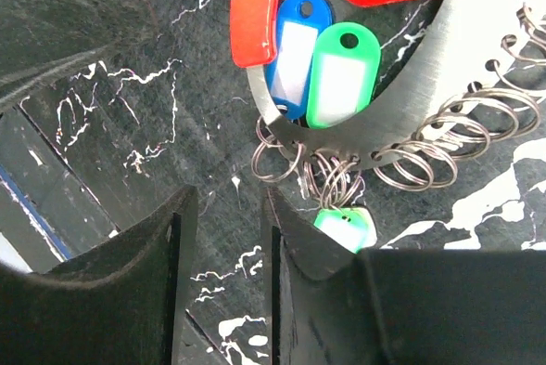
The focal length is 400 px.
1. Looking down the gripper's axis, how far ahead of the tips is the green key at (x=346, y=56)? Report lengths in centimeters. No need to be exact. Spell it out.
Three centimetres.
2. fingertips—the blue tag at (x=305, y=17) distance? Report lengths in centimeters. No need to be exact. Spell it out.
Seven centimetres.
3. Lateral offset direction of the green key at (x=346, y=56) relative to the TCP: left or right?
Right.
